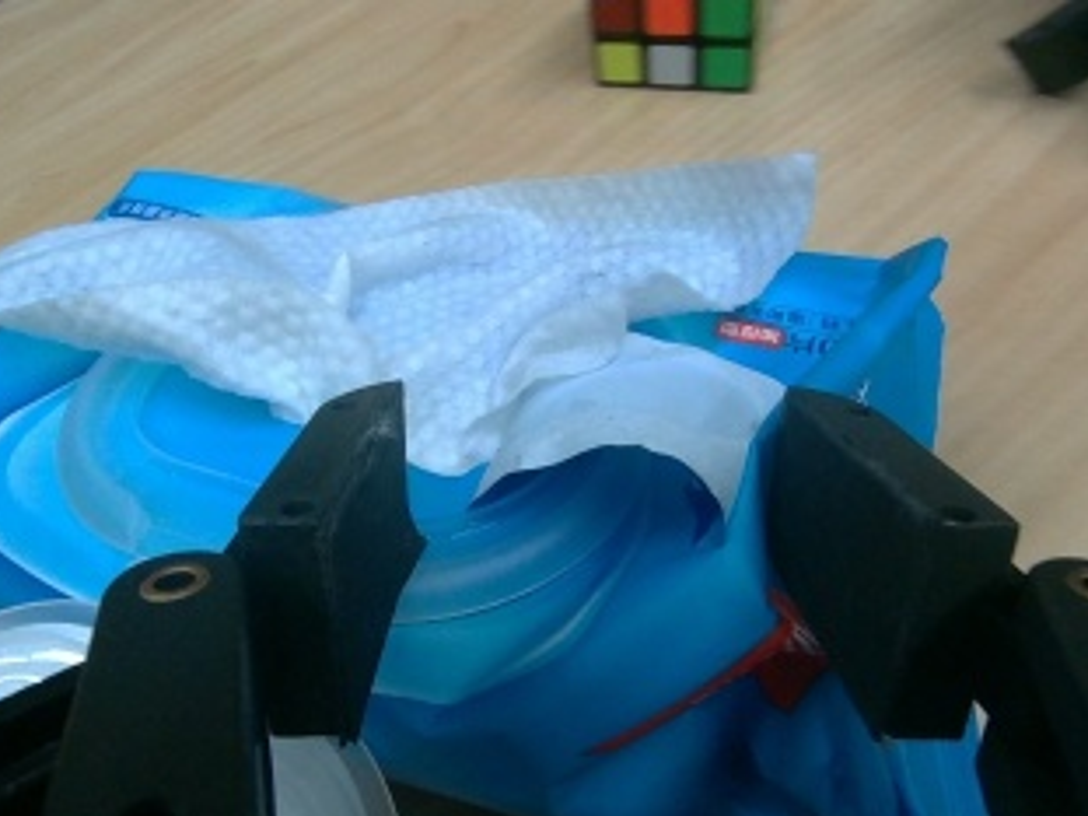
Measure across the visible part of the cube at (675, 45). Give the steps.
True span ≈ 5.3 cm
Edge pixels: (596, 45), (753, 45)
Span in the image = 753 - 596 = 157 px
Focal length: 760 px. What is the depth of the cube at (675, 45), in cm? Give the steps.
Depth = focal length · true span / span in the image = 760 · 5.3 / 157 = 25.7 cm
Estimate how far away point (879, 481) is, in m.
0.078
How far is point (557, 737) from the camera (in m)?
0.108
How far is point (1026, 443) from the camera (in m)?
0.175
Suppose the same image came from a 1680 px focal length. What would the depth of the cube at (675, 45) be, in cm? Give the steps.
Depth = focal length · true span / span in the image = 1680 · 5.3 / 157 = 56.7 cm
